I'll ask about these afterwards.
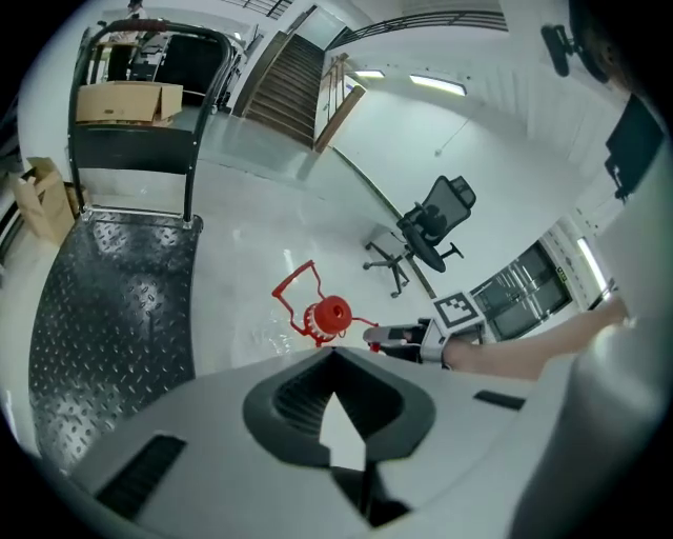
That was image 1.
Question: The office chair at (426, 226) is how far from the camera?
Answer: 1.44 meters from the camera.

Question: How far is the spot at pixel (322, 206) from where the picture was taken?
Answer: Maybe 1.17 meters.

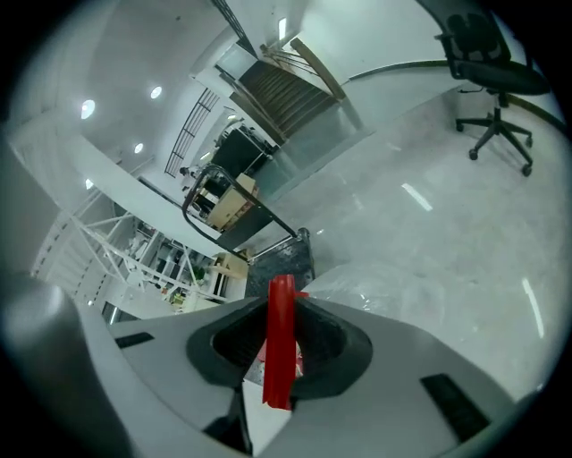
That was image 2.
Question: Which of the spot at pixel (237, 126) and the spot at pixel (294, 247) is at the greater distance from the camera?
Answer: The spot at pixel (237, 126) is deeper.

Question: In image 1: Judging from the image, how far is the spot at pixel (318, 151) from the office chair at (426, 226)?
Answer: Roughly 2.15 meters.

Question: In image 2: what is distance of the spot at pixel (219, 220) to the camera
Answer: The spot at pixel (219, 220) sits about 1.58 meters away.

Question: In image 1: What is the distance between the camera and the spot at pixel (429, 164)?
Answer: Its depth is about 2.10 meters.

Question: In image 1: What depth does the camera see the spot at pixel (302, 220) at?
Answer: It's roughly 1.19 meters from the lens.

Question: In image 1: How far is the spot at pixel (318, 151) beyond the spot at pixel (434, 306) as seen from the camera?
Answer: The spot at pixel (318, 151) is farther by 2.09 meters.

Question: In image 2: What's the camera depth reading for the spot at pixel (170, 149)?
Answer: That's 5.27 meters.

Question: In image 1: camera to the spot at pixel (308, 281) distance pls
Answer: Somewhere near 0.97 meters.

